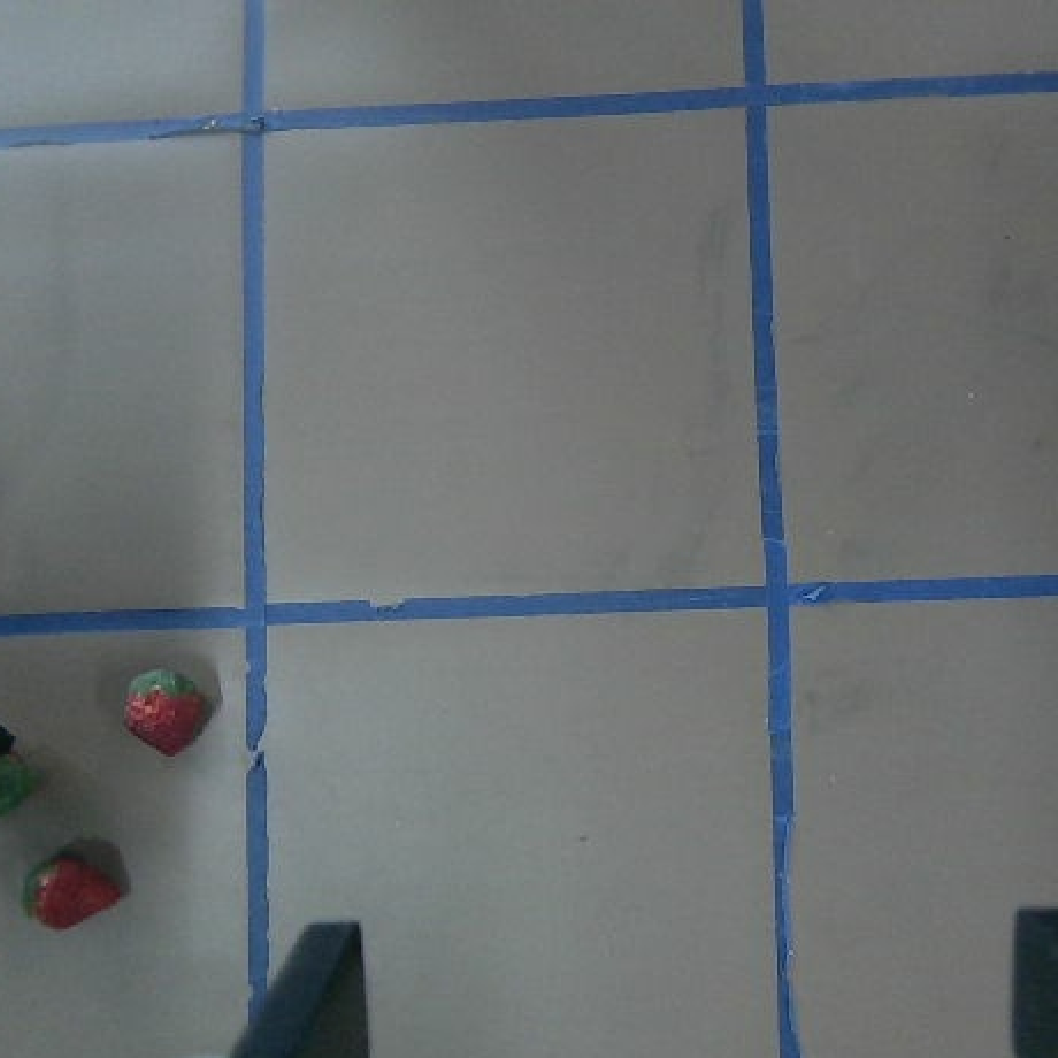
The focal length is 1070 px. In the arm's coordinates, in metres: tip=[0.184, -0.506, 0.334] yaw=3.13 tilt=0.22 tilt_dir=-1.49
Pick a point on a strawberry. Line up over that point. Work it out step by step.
Strawberry: pixel (166, 711)
Where the gripper would land: (654, 765)
Gap right in the picture ≈ -0.214 m
Gap up in the picture ≈ 0.030 m
Picture right, in the arm's axes = (cos(yaw), sin(yaw)) = (cos(3.13), sin(3.13)) = (-1.000, 0.012)
Picture up, in the arm's axes = (-sin(yaw), cos(yaw)) = (-0.012, -1.000)
Move = gap right * picture right + gap up * picture up = -0.214 * (-1.000, 0.012) + 0.030 * (-0.012, -1.000) = (0.214, -0.033) m
New position = tip + move = (0.184, -0.506) + (0.214, -0.033) = (0.398, -0.539) m
Length of the move = sqrt(0.214^2 + (-0.033)^2) = 0.217 m
Lined up before moving (within 0.02 m)? 0.217 >= 0.02, so no
